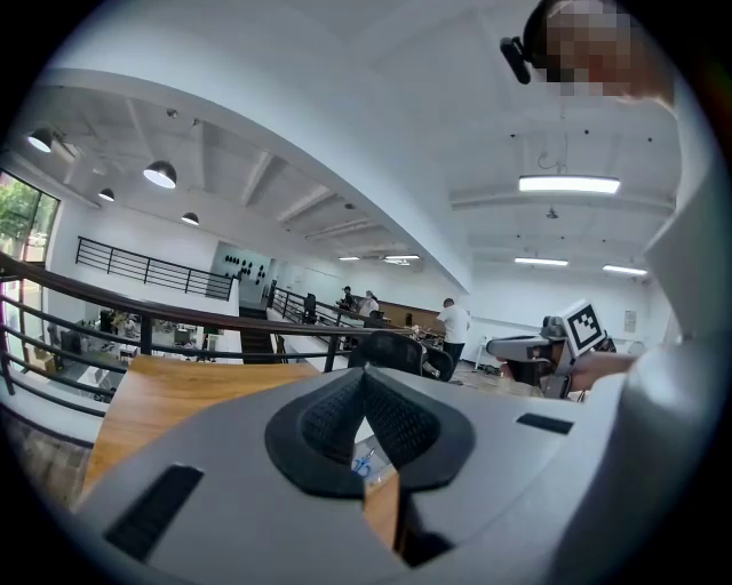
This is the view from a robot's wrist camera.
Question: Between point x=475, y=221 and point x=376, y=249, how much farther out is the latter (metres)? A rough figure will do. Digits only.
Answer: 3.0

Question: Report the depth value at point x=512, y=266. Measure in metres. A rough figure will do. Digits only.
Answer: 4.5

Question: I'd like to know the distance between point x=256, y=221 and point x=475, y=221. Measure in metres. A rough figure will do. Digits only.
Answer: 6.7

